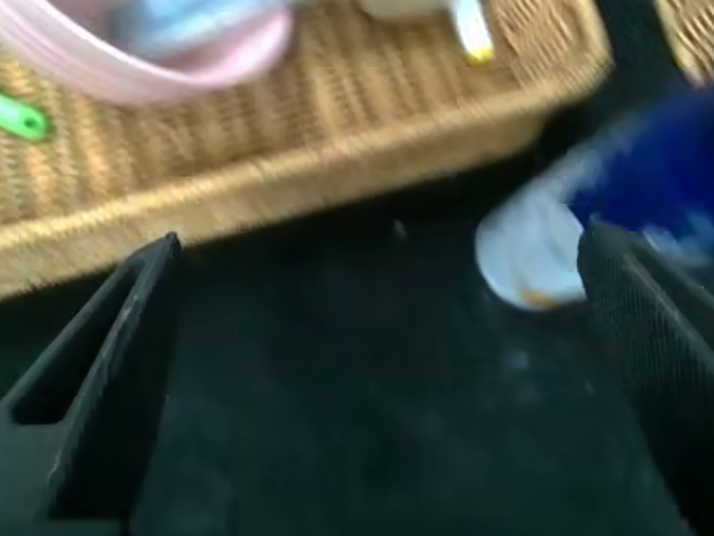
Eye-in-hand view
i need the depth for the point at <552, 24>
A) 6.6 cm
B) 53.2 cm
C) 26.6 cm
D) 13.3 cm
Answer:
C
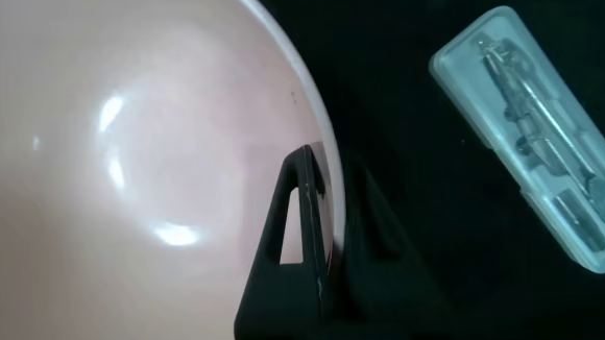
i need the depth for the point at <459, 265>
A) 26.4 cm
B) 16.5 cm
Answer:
B
